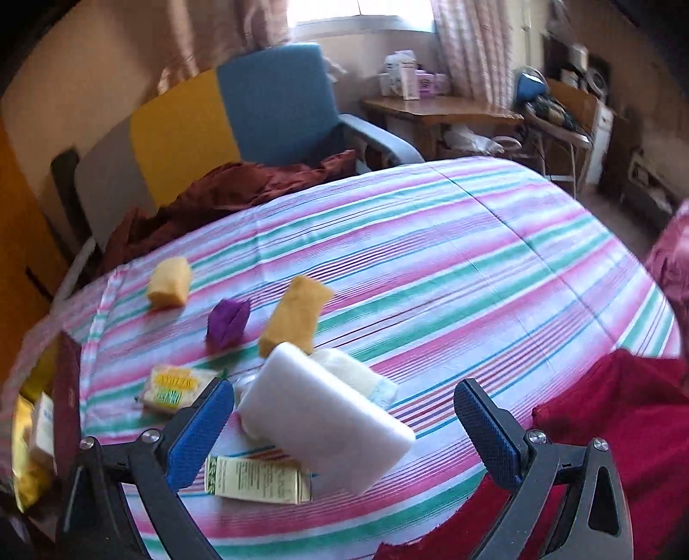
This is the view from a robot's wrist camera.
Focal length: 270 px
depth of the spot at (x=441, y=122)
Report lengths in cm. About 65.6 cm
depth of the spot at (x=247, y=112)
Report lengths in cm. About 68.4 cm
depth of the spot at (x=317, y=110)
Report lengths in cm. About 74.1 cm
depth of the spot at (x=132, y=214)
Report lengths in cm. About 50.5 cm
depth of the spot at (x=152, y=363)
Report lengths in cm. About 24.8 cm
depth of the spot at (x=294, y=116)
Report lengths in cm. About 73.5 cm
